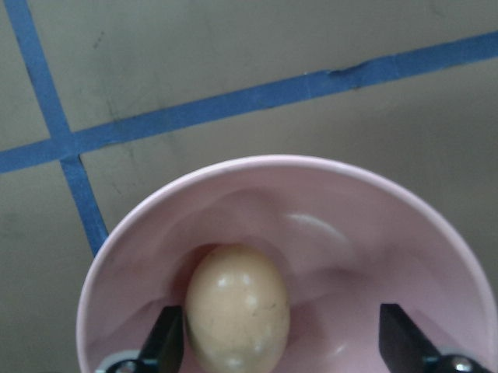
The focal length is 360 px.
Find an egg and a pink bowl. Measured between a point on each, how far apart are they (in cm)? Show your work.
Egg: at (237, 312), depth ~ 13.7 cm
Pink bowl: at (355, 244), depth ~ 14.9 cm
Difference in the image plane ~ 5.4 cm
Depth difference = 14.9 - 13.7 = 1.2 cm
Straight-line distance = sqrt(difference in the image plane**2 + depth difference**2) = sqrt(5.4**2 + 1.2**2) = 5.5 cm
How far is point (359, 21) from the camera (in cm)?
14.3
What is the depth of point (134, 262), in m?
0.131
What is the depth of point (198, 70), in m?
0.152
